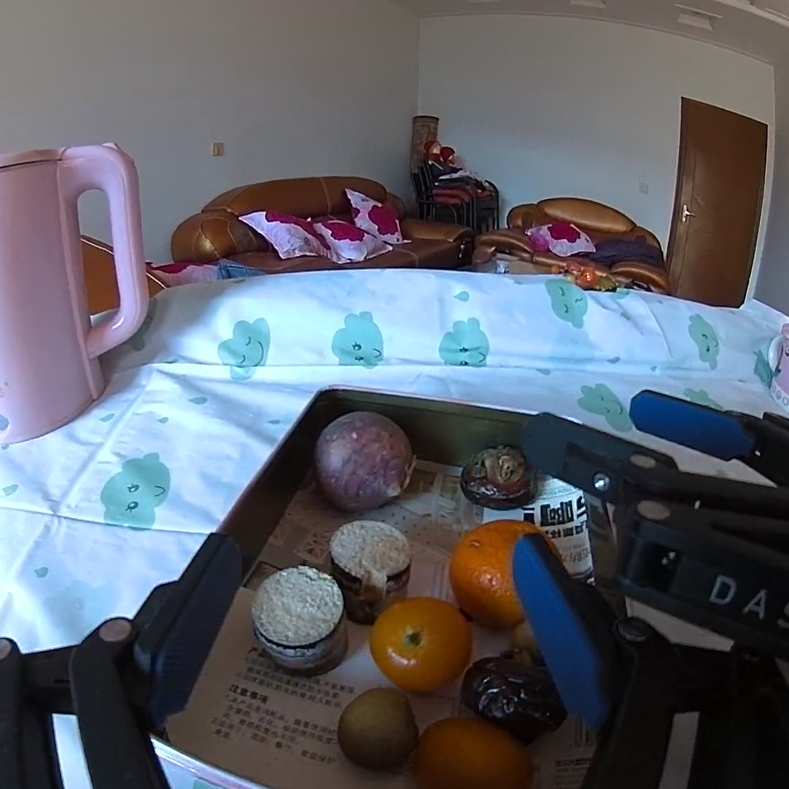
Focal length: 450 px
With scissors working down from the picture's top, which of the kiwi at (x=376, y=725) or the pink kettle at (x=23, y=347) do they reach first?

the pink kettle

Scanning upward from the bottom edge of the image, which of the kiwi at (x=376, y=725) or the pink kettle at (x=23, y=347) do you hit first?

the kiwi

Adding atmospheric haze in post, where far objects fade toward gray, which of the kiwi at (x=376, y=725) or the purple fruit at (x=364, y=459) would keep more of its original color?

the kiwi

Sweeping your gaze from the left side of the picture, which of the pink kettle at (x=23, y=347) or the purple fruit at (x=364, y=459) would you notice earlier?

the pink kettle

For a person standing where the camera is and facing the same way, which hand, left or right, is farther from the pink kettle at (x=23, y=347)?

right

